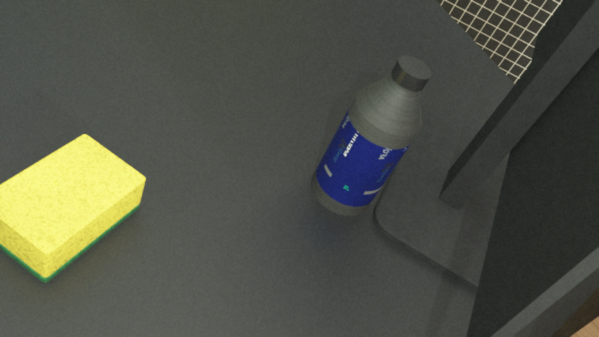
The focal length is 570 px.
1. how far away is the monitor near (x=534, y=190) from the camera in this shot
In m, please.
approximately 0.414 m
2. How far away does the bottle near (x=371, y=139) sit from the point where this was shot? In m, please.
approximately 0.487 m
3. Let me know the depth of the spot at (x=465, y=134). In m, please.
approximately 0.725 m
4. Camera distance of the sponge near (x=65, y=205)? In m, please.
approximately 0.409 m
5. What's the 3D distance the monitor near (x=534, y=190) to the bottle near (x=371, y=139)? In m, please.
approximately 0.137 m
